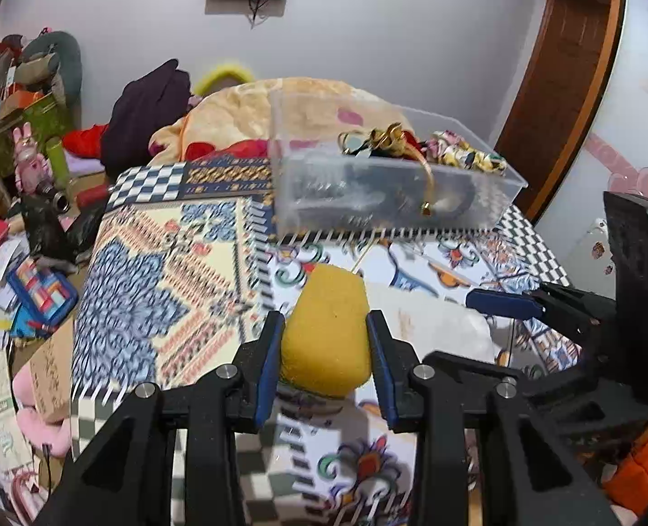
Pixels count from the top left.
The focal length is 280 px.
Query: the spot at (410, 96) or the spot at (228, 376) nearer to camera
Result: The spot at (228, 376)
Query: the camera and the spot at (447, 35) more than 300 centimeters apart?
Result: No
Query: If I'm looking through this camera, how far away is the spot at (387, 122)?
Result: Around 31.9 centimeters
